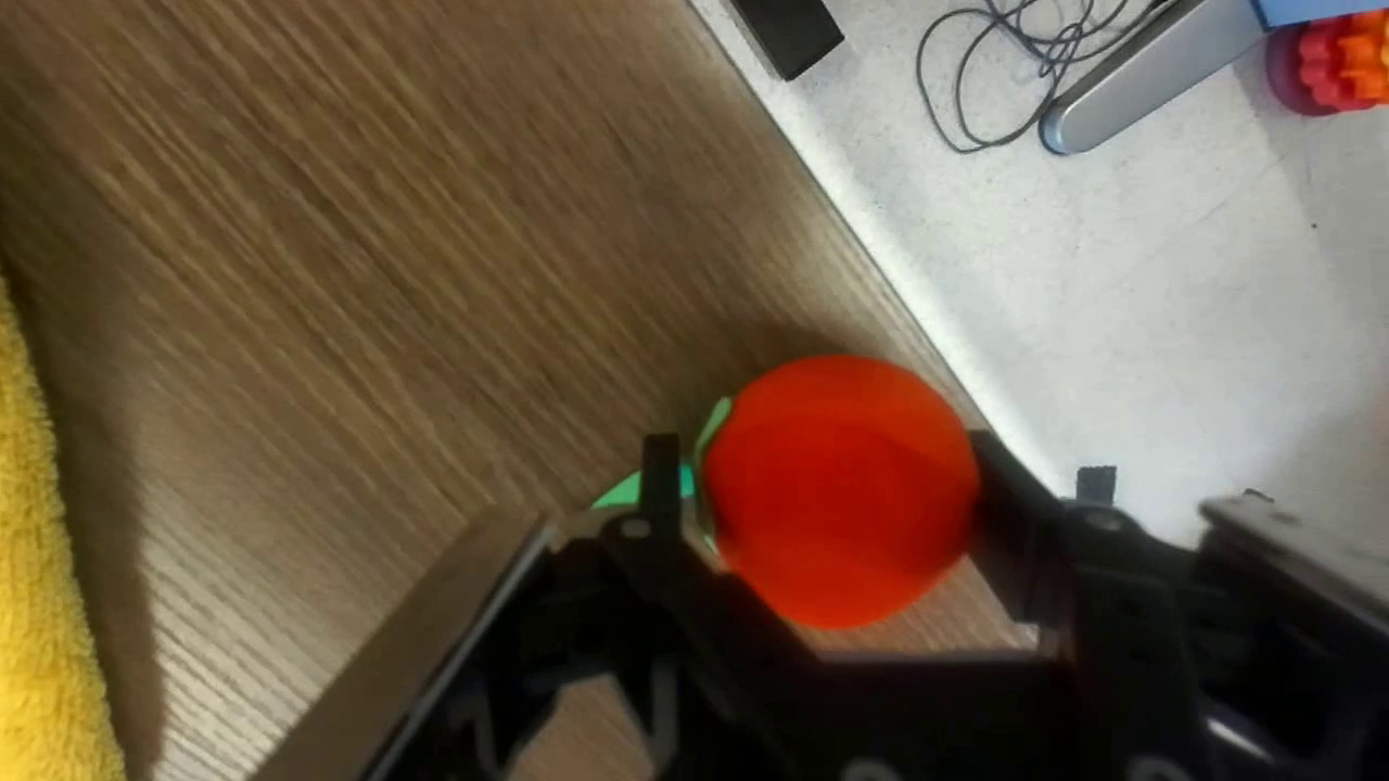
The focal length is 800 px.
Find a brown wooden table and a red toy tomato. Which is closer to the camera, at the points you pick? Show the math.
Brown wooden table: at (433, 270), depth ≈ 16.0 cm
Red toy tomato: at (840, 494), depth ≈ 13.7 cm
Comparison: 13.7 < 16.0
Closer: red toy tomato
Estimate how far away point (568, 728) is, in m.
0.19
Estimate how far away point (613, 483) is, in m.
0.18
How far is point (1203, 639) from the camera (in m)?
0.10
